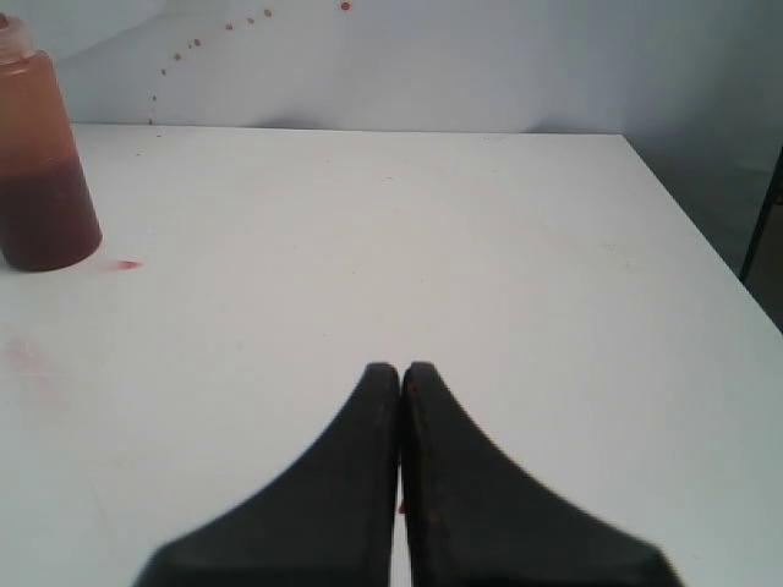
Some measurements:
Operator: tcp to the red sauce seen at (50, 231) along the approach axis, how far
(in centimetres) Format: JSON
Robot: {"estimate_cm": 33}
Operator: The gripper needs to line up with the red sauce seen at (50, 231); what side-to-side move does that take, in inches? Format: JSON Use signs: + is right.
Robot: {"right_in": -10}
